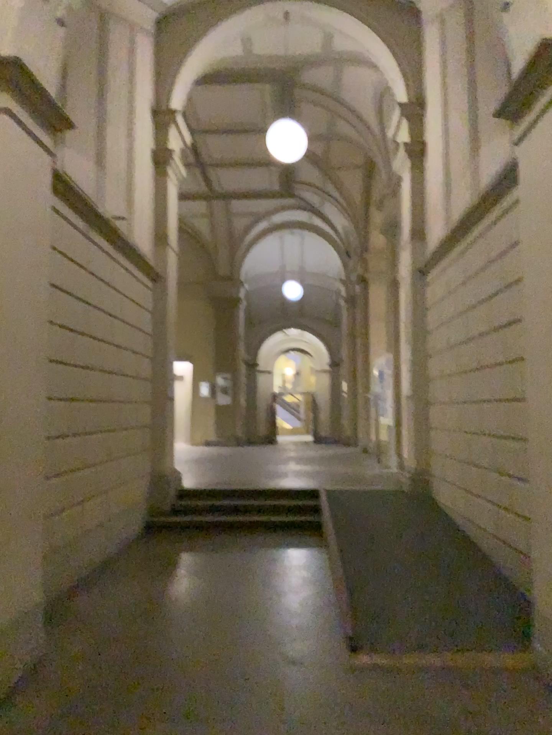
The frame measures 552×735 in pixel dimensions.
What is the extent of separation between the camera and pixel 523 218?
3.40 metres

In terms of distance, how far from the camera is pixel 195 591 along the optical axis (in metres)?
4.54

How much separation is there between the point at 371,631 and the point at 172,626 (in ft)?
4.04

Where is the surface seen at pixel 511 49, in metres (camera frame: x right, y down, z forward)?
(1.34, -1.77, 3.49)

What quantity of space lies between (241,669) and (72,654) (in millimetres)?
965

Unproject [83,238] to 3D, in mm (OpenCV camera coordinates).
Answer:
(-1520, -963, 4875)

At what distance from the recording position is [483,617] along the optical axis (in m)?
3.86

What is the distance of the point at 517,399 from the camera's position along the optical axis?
14.8ft

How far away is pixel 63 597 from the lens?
14.3ft

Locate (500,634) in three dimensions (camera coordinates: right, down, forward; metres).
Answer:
(1.33, 1.62, 3.62)

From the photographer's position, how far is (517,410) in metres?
4.46

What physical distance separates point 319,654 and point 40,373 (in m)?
2.18

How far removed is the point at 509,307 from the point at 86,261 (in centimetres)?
328

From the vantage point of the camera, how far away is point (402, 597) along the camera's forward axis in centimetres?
422

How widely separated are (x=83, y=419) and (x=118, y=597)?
4.46ft

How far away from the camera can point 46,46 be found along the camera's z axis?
3.34 meters

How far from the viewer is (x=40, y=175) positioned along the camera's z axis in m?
3.30
